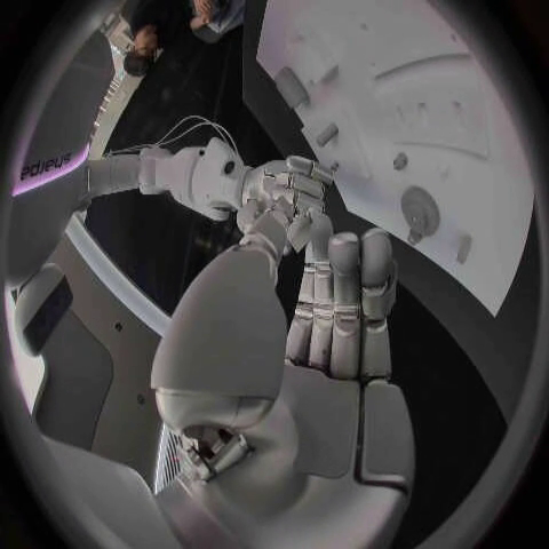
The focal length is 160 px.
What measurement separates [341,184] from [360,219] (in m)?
0.10

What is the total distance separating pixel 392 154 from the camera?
14.5 centimetres

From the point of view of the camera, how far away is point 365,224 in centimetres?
37.5

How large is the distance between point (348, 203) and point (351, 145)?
0.20 meters

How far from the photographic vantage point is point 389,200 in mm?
215

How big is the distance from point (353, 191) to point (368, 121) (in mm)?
181

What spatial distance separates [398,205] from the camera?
7.77 inches

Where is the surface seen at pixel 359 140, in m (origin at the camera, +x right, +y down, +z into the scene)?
(0.129, -0.166, 0.181)

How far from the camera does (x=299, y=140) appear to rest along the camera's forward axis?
0.38 meters

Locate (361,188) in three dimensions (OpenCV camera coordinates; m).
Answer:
(0.180, -0.145, 0.272)

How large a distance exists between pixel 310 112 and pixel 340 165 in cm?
10.5

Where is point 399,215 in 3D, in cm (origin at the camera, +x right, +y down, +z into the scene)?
(21.7, -8.4, 20.9)

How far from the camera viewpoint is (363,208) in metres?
0.33

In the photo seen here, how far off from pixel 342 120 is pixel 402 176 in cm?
11.2

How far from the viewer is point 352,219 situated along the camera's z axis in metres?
0.44

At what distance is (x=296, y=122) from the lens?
0.31 metres

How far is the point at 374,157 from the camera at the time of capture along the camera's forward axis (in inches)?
7.05
